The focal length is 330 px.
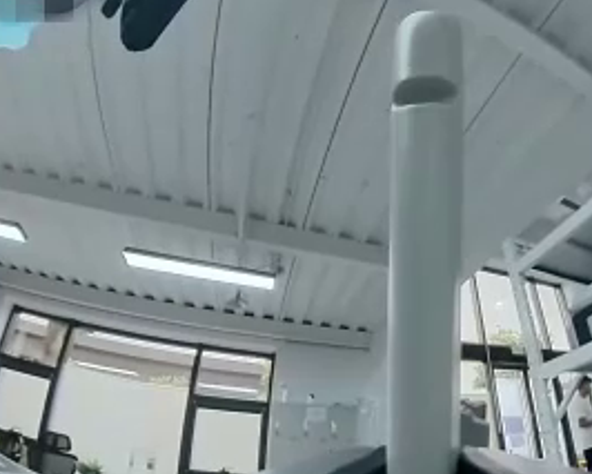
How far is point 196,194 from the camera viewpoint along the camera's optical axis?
2.476 m

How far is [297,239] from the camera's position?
2.524 metres

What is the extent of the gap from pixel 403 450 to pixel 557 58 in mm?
1678

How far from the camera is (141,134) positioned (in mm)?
2143

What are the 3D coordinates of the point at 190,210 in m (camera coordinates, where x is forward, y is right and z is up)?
(2.560, -0.758, 0.192)

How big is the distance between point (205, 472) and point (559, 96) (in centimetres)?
449.0

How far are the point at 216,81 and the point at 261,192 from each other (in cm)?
79.5

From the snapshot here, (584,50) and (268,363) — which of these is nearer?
(584,50)

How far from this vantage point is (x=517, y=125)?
1568 mm

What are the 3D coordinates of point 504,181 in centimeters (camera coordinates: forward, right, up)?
(186.7, 129.6, 39.7)

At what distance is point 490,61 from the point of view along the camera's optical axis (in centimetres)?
136.0

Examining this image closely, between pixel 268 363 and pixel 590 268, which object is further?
pixel 268 363

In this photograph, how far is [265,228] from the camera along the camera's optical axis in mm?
2546

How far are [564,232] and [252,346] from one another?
151.24 inches

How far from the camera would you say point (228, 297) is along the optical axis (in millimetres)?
3745

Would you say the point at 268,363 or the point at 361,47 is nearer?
the point at 361,47

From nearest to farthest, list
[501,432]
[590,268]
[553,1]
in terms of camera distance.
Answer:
[590,268] → [553,1] → [501,432]

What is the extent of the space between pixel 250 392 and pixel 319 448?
1.143 m

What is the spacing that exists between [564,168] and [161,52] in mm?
2240

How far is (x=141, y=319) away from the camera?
4.210 metres

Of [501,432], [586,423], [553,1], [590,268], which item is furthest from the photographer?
[501,432]

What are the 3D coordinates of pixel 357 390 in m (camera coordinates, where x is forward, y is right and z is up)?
(3.656, 0.621, -1.779)

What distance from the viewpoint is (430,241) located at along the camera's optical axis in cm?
9.1
